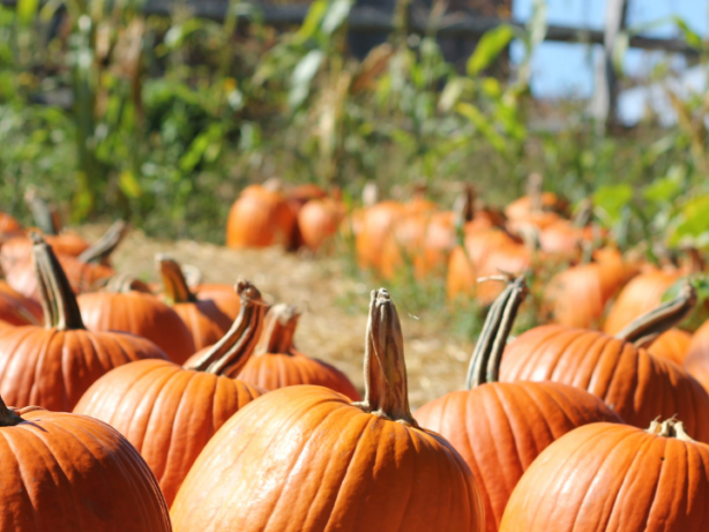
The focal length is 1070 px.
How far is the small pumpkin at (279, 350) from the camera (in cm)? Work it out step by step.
Opposite edges: (239, 378), (348, 378)
Actual size ≈ 26.5 cm
Size in the image = 348 − 239 = 109 px
Depth = focal length × actual size / size in the image = 1070 × 26.5 / 109 = 260.1 cm
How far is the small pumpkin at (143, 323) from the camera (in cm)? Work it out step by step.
Opposite edges: (77, 297), (195, 343)
Actual size ≈ 36.2 cm
Size in the image = √((195 − 77)² + (343 − 297)²) = 127 px
Depth = focal length × actual size / size in the image = 1070 × 36.2 / 127 = 305.0 cm
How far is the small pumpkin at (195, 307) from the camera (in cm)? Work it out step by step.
Opposite edges: (161, 253), (211, 345)
Actual size ≈ 32.7 cm
Size in the image = √((211 − 161)² + (345 − 253)²) = 105 px
Depth = focal length × actual size / size in the image = 1070 × 32.7 / 105 = 333.2 cm
